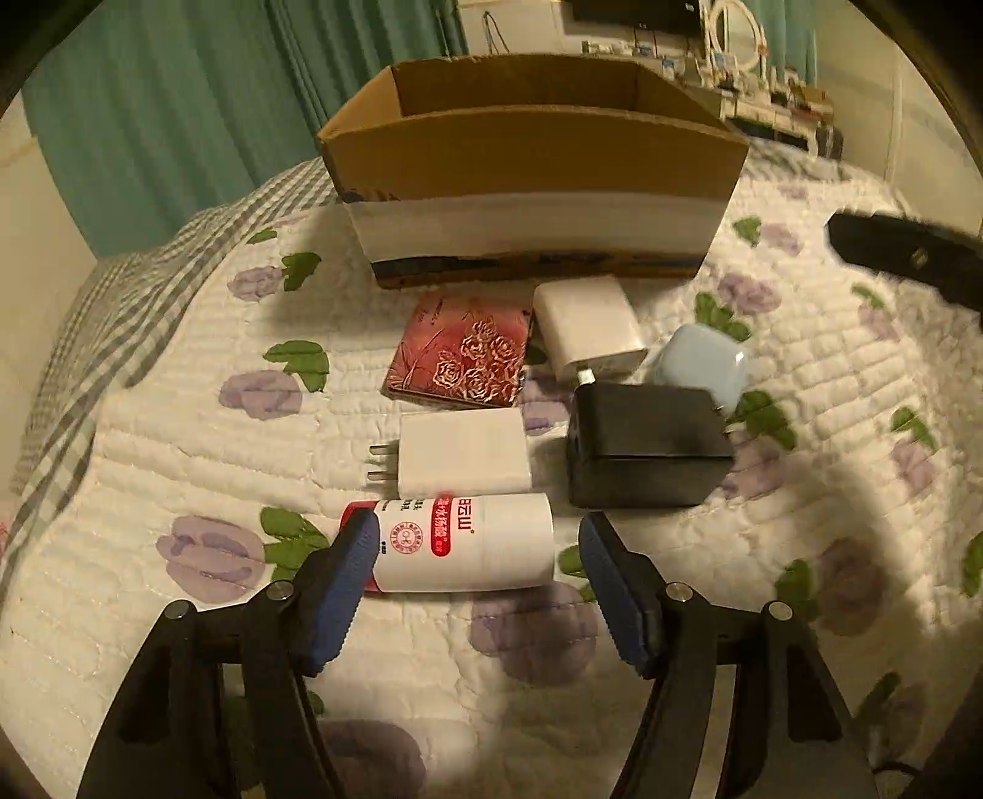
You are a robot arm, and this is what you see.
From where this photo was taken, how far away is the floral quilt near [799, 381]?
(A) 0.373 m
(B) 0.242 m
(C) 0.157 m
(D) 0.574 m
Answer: C
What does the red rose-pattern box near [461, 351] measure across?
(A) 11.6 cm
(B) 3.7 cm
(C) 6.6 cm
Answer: C
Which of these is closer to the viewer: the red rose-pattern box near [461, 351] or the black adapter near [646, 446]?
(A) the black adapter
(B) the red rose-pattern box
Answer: A
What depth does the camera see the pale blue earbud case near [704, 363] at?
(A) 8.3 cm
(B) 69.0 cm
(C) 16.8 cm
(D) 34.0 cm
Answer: C
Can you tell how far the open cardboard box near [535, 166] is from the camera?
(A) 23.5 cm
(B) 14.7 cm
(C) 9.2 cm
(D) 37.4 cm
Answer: B
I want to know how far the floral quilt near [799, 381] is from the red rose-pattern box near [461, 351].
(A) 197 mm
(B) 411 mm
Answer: A
